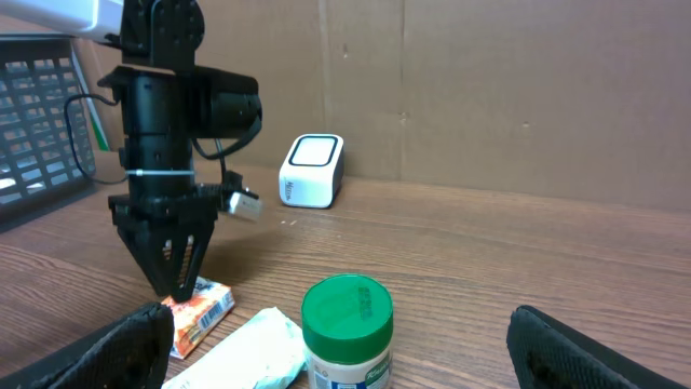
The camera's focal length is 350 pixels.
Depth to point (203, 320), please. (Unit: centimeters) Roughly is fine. Approximately 33 centimeters.
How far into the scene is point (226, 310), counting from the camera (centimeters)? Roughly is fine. I'd say 35 centimeters.
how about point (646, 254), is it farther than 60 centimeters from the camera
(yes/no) no
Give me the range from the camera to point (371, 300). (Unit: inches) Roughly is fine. It's roughly 10 inches from the lens.
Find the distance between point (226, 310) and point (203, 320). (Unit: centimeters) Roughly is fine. Around 3 centimeters, point to point.
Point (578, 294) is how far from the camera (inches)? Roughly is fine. 14 inches from the camera.
